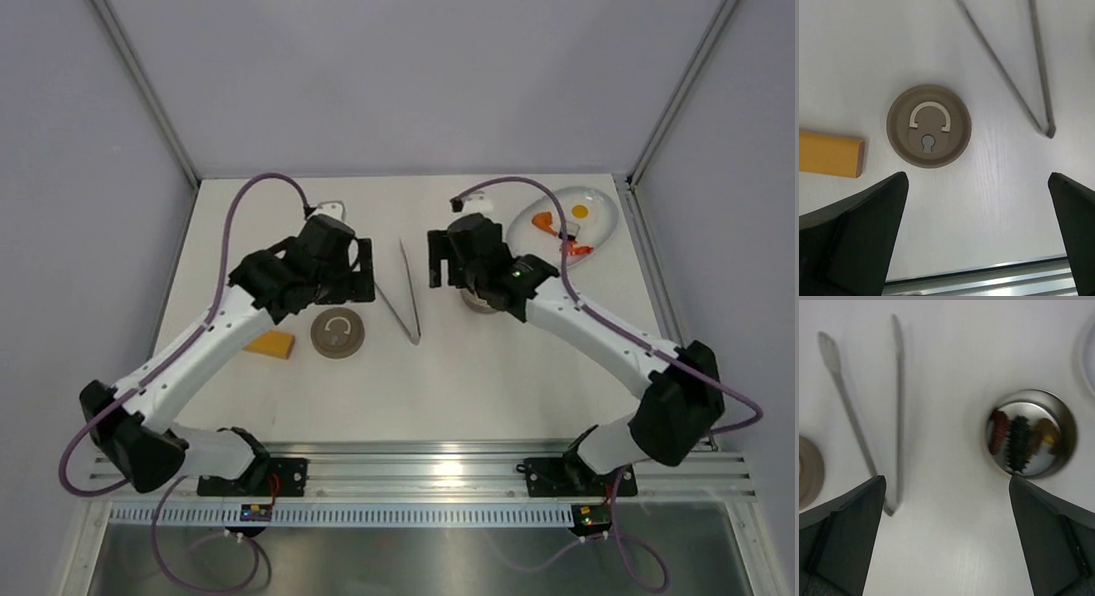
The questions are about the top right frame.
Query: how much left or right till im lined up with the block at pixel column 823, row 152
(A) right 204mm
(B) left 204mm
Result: B
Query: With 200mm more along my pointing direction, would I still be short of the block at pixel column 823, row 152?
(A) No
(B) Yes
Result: A
